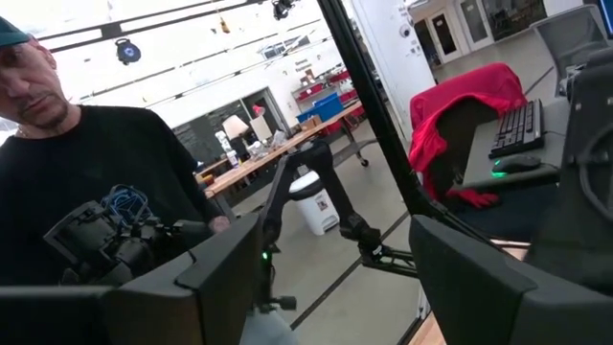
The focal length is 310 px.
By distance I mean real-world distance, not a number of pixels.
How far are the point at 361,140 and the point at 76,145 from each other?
4.11 metres

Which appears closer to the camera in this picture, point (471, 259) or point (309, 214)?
point (471, 259)

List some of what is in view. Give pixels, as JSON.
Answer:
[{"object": "black shirt", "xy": [106, 193]}]

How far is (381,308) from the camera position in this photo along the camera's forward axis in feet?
6.45

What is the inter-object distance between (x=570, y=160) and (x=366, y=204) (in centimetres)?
320.6

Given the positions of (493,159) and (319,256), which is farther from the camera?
(319,256)

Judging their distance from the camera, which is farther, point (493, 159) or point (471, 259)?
point (493, 159)

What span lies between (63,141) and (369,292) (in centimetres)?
202.4

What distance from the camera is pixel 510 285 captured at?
0.06m

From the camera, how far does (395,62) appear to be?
4.17m

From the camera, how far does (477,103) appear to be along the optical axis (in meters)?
1.45

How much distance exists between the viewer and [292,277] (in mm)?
2853

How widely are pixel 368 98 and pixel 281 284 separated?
2.52m

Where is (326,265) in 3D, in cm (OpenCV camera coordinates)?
(17.4, 82.0, 275.9)

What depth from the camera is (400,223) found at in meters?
2.76

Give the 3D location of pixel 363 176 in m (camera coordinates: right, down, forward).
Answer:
(0.793, 0.046, 4.337)

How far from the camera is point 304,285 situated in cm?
264.4

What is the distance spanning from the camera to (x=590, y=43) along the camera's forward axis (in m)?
1.91
